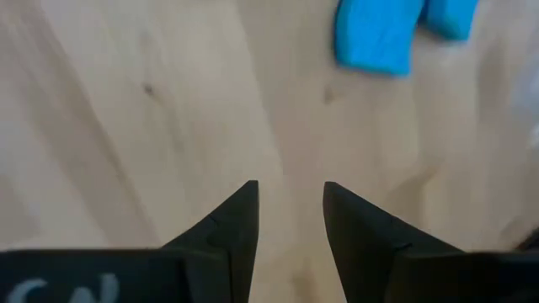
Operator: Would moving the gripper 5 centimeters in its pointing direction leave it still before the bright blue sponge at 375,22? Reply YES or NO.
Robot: YES
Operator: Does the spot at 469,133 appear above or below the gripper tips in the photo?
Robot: above
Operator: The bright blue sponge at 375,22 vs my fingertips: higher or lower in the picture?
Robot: higher
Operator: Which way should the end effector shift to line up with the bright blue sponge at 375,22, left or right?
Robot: right
